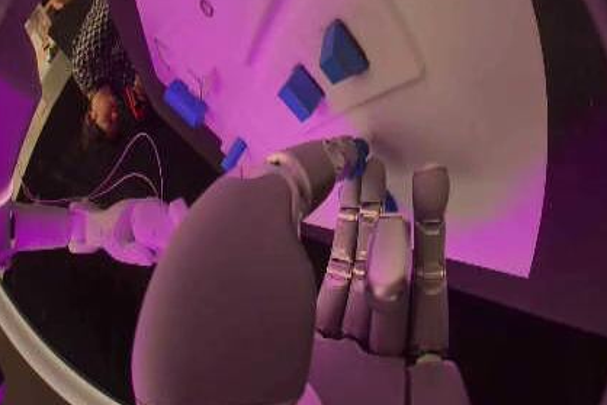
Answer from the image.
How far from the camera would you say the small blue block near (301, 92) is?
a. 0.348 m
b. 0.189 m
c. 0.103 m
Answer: c
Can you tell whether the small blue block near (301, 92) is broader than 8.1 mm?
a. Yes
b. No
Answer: a
